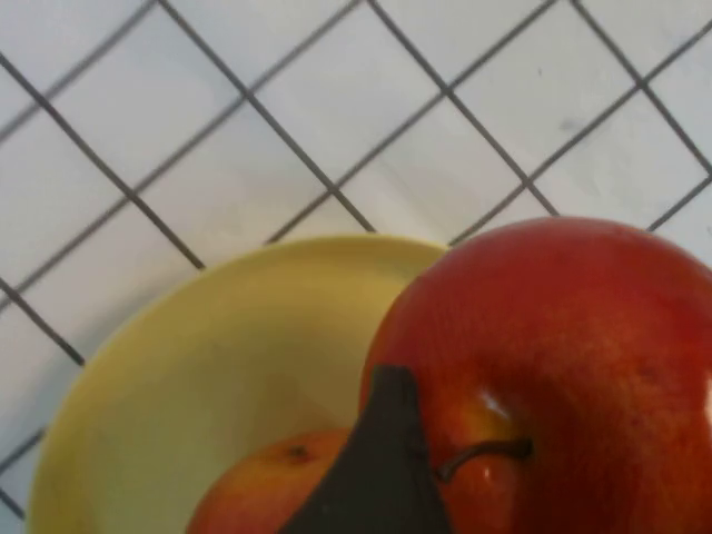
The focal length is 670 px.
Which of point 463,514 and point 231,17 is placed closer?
point 463,514

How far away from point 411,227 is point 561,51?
0.07m

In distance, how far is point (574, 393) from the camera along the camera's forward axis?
0.325 feet

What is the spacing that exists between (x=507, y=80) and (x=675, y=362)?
0.425 feet

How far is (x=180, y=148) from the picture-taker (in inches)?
8.06

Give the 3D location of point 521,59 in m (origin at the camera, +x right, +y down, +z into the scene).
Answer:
(0.051, -0.065, 0.203)

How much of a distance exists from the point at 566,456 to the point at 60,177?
170 millimetres

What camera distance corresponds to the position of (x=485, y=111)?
205mm

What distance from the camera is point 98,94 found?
20.3cm

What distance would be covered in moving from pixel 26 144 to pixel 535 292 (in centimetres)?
16.7

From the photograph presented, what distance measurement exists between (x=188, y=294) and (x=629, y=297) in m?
0.14

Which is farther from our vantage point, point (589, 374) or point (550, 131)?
point (550, 131)

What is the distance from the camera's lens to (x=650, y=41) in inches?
8.00

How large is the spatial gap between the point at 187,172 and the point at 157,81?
0.03 metres

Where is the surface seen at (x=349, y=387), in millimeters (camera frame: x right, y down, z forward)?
(-1, 35, 212)

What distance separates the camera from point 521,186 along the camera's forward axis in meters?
0.21

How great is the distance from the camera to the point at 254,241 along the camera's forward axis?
0.683ft

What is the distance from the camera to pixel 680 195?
0.687ft

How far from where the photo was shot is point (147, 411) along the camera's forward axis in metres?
0.21

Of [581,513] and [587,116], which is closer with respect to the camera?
[581,513]

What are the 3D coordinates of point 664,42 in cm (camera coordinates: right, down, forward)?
(9.4, -7.0, 20.3)
